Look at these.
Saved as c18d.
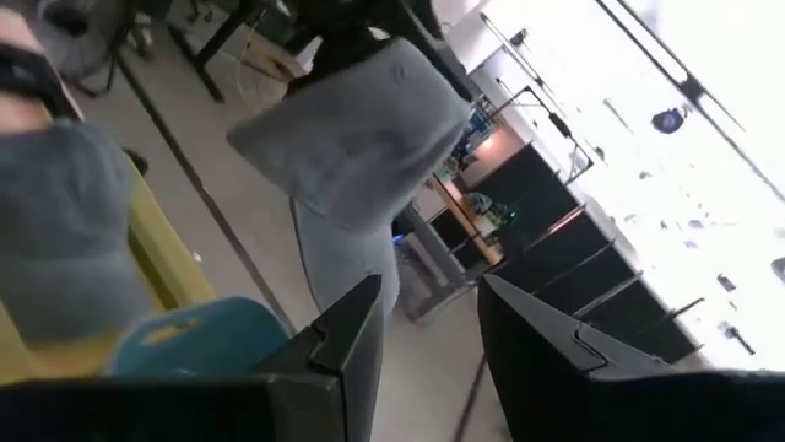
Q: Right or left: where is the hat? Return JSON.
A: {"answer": "left"}
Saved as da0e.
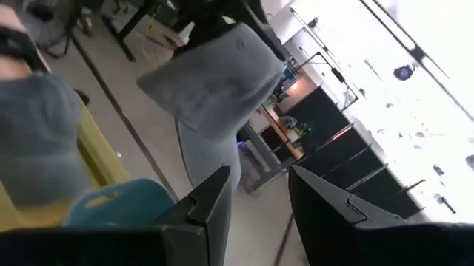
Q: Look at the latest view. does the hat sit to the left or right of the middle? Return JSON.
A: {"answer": "left"}
